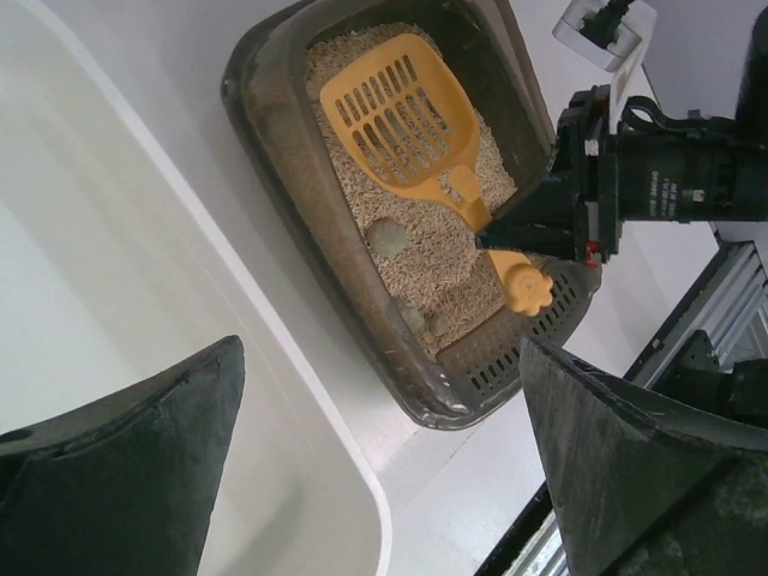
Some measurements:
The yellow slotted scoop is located 10.6 in from the end effector's fingertips.
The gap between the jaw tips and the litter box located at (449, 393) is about 8.7 in.
